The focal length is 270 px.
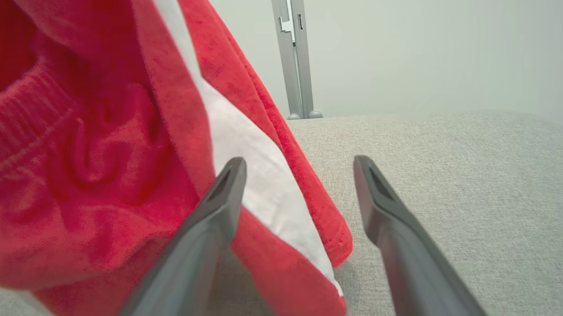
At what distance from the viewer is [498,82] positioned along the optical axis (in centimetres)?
60.8

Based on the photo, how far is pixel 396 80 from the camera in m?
0.639

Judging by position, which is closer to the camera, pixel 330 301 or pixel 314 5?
pixel 330 301

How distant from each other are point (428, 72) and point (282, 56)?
35.0 centimetres

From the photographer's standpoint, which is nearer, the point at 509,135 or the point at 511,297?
the point at 511,297

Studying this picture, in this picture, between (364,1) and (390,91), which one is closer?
(364,1)

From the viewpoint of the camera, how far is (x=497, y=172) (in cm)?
26.1

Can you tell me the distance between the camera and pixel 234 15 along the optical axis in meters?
0.601

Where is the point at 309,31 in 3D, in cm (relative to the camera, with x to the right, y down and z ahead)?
(6.5, -29.0, 60.4)

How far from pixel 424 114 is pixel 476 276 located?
0.835 ft

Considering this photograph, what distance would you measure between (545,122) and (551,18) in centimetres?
38.4

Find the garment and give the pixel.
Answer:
[74,165]

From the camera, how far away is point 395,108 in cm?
67.7

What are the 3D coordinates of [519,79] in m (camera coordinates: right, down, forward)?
(0.559, -0.183, 0.597)

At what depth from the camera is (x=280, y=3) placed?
579mm

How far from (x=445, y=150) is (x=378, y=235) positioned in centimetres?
27.0

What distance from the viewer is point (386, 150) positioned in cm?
31.6

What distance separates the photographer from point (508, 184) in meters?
0.246
